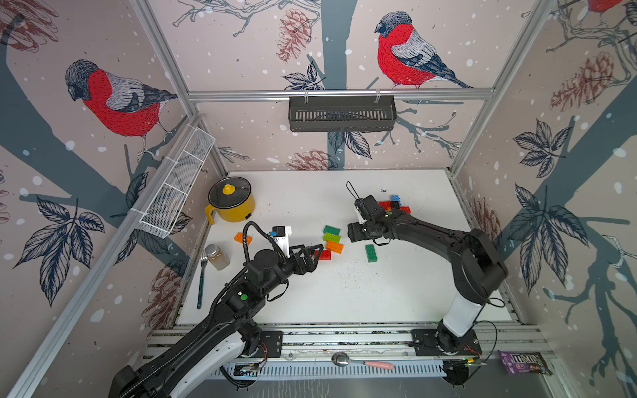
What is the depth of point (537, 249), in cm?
75.2
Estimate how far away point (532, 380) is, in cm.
69.2
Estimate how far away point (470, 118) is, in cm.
104.8
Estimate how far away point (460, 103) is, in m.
0.997
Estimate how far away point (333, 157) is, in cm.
122.4
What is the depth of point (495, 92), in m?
0.920
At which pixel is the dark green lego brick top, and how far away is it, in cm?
(327, 229), 100.2 cm
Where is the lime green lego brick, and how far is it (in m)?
(332, 238), 0.968 m
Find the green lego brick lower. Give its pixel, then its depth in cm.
(370, 252), 93.3 cm
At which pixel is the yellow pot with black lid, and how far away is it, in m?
(231, 198), 0.996 m
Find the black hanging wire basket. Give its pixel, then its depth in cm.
(319, 113), 107.7 cm
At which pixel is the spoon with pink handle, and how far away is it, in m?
(338, 359), 0.736 m
